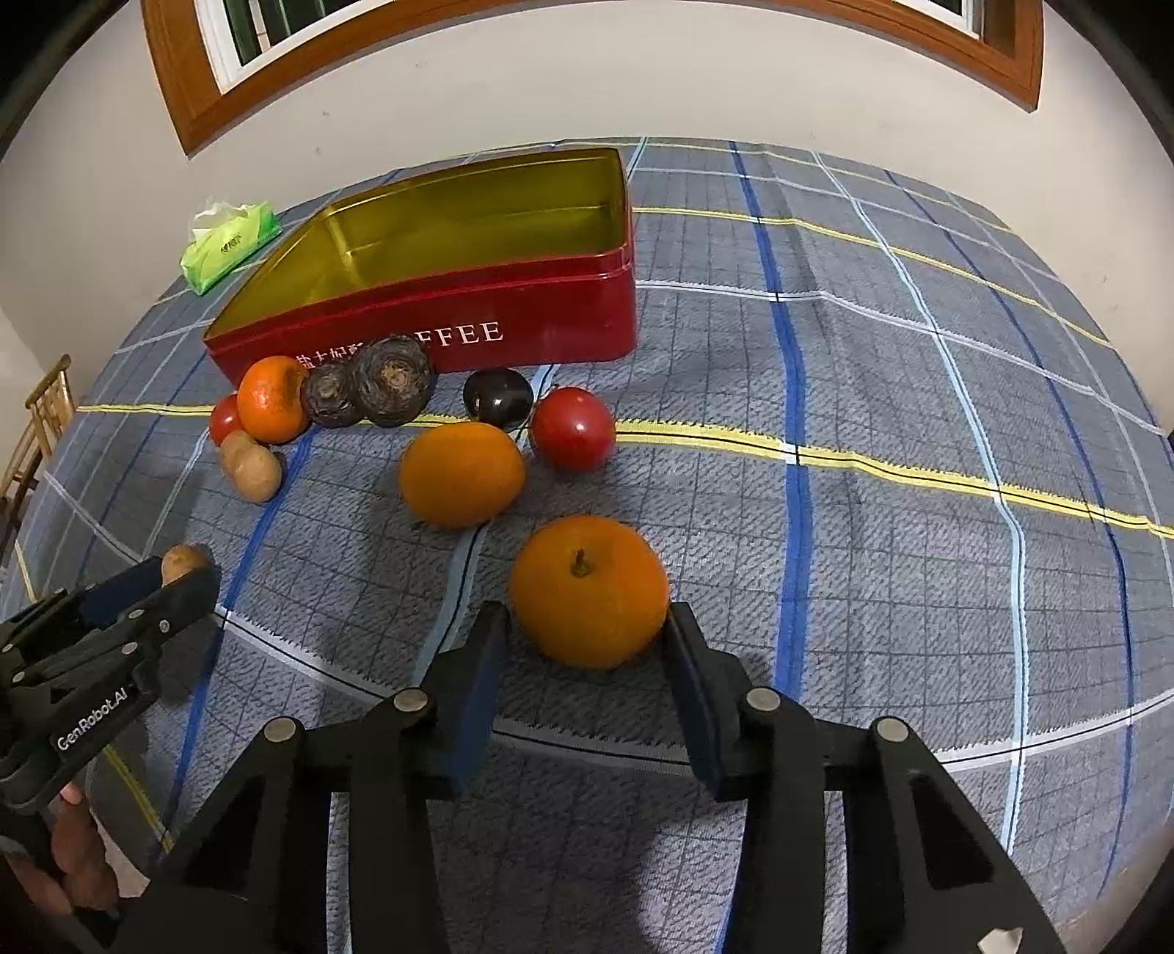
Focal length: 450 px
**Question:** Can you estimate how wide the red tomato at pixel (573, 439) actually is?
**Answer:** approximately 1.1 inches

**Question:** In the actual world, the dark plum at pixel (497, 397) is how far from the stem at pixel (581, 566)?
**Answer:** approximately 3.1 inches

